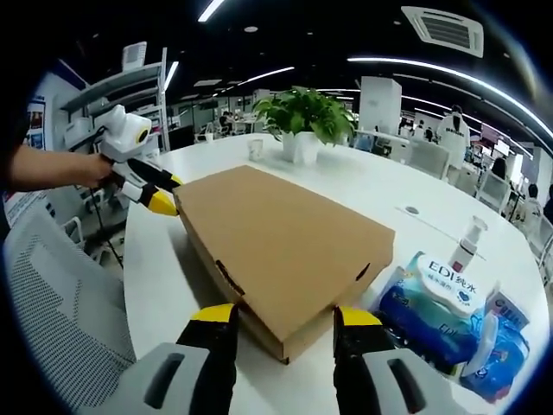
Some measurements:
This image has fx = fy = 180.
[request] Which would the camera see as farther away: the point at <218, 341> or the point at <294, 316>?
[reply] Comparing how far the point at <218, 341> and the point at <294, 316> are from the camera, the farther is the point at <294, 316>.
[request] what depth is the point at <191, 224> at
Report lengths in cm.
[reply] Relative to the camera, the point at <191, 224> sits at a depth of 16.7 centimeters.
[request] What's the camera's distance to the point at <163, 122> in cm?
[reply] The estimated depth of the point at <163, 122> from the camera is 141.9 centimeters.
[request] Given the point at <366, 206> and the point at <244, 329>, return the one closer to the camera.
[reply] Checking the point at <366, 206> against the point at <244, 329>, the one with less depth is the point at <244, 329>.
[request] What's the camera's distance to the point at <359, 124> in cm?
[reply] The image puts the point at <359, 124> at a depth of 441.2 centimeters.
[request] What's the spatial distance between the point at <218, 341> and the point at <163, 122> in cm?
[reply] The point at <218, 341> and the point at <163, 122> are 217.1 centimeters apart.
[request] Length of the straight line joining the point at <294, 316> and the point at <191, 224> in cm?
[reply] The point at <294, 316> and the point at <191, 224> sit about 13.4 centimeters from each other.
